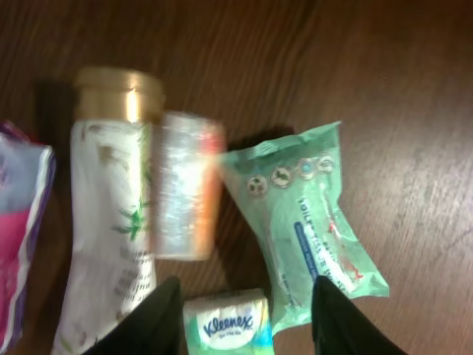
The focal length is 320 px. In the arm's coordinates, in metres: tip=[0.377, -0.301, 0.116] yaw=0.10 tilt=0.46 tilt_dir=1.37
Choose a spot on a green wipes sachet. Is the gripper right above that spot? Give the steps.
Green wipes sachet: at (280, 174)
Spot straight below the gripper: (215, 228)
Offset right in the picture ≈ 0.033 m
Offset up in the picture ≈ 0.037 m
Picture right, in the arm's axes = (cos(yaw), sin(yaw)) = (cos(0.10), sin(0.10)) = (0.995, 0.100)
Picture up, in the arm's axes = (-sin(yaw), cos(yaw)) = (-0.100, 0.995)
Move = offset right · picture right + offset up · picture up = 0.033 · (0.995, 0.100) + 0.037 · (-0.100, 0.995) = (0.029, 0.040) m
Target = tip + move = (0.377, -0.301) + (0.029, 0.040) = (0.406, -0.261) m
Length of the move = √(0.029² + 0.040²) = 0.049 m
Lined up (within 0.02 m)? 0.049 ≥ 0.02, so no
